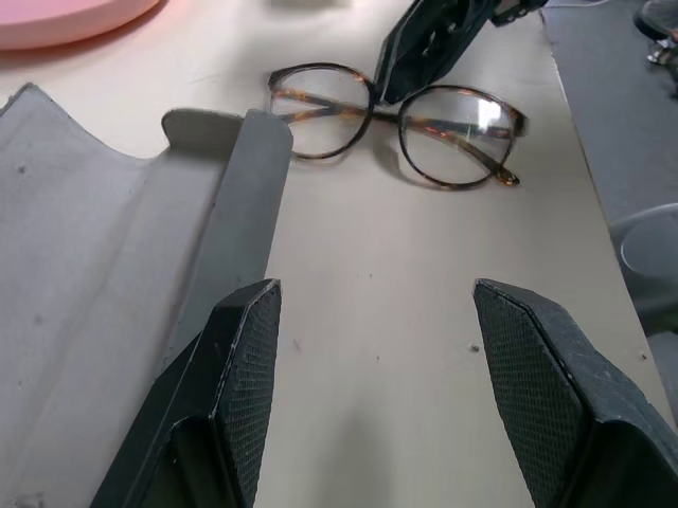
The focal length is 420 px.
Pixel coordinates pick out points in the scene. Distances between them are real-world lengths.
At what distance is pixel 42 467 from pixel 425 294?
0.133 meters

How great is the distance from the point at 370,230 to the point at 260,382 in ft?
0.344

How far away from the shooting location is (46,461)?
4.82 inches

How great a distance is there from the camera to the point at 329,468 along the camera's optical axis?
0.398 feet

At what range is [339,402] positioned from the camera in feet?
0.434

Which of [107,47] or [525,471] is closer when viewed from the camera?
[525,471]

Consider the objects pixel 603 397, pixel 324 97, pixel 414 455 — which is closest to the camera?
pixel 603 397

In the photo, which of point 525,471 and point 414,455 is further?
point 414,455

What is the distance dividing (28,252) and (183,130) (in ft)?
0.267

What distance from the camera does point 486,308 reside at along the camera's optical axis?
0.103 meters

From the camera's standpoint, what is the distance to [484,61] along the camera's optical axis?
0.815 ft

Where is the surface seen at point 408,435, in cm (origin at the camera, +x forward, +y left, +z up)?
(12.6, -2.1, -5.5)

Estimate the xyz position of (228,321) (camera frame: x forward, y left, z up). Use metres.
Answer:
(0.075, 0.020, -0.012)

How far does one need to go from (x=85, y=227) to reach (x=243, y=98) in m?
0.107

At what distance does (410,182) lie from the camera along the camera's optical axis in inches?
7.56

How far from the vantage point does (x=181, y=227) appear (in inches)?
6.88

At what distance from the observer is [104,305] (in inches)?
6.00

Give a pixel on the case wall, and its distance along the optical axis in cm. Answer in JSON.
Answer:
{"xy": [237, 212], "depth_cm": 15.1}
